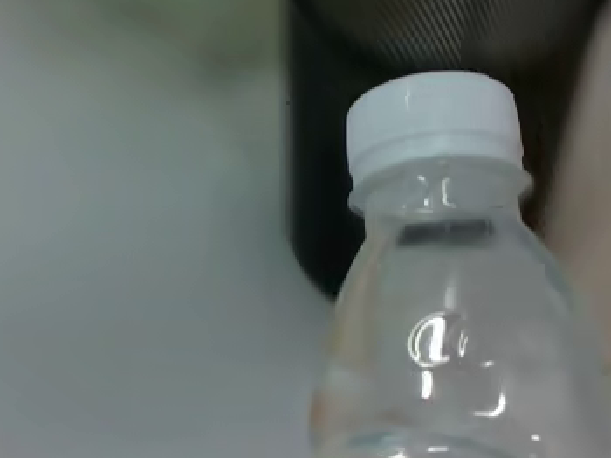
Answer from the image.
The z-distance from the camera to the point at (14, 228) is 35.2 cm.
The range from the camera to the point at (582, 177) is 37.4 cm.
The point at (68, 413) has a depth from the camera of 31.1 cm.
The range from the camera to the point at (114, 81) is 39.7 cm.
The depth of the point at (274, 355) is 32.5 cm.
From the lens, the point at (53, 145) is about 37.6 cm away.
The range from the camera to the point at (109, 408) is 31.2 cm.
